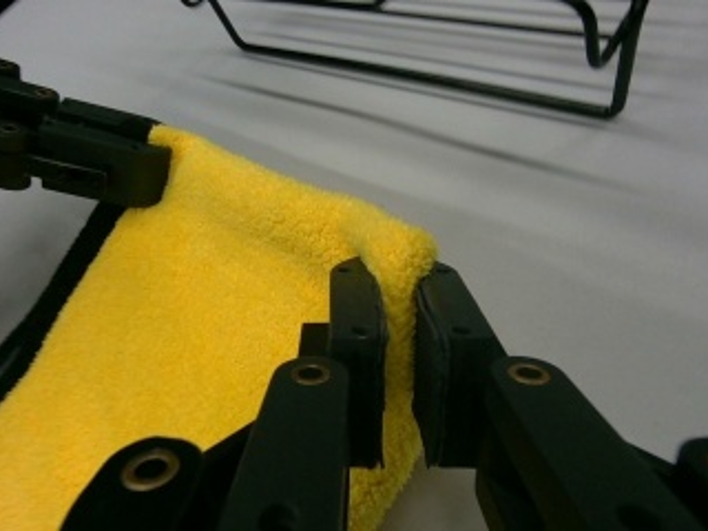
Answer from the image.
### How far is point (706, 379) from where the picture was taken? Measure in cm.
11.8 cm

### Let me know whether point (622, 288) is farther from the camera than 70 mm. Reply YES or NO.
YES

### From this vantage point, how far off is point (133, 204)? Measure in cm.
17.1 cm

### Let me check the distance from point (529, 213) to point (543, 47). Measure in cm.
8.1 cm

